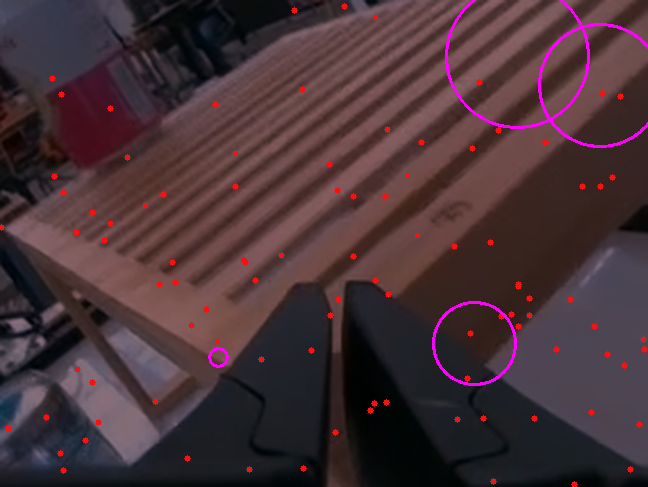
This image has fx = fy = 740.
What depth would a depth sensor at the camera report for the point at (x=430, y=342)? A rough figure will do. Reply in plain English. From the lens, the point at (x=430, y=342) is about 0.08 m away.
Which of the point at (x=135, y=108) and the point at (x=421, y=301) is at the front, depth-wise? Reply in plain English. The nearer to the camera, of the point at (x=135, y=108) and the point at (x=421, y=301), is the point at (x=421, y=301).
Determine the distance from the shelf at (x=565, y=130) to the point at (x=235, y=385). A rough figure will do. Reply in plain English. Measured in 3D, the distance from the shelf at (x=565, y=130) to the point at (x=235, y=385) is 0.12 m.
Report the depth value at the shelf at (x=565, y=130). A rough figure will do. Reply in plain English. The shelf at (x=565, y=130) sits 0.16 m from the camera.
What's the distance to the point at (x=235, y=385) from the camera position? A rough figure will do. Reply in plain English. The distance from the camera to the point at (x=235, y=385) comes out to 0.07 m.
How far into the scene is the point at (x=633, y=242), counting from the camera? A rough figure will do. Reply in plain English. From the viewpoint of this photo, the point at (x=633, y=242) is 0.42 m away.
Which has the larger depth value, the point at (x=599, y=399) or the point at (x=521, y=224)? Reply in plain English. Between the point at (x=599, y=399) and the point at (x=521, y=224), the more distant from the lens is the point at (x=599, y=399).
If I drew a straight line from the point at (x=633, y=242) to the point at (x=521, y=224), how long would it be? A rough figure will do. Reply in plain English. The straight-line distance between the point at (x=633, y=242) and the point at (x=521, y=224) is 0.29 m.
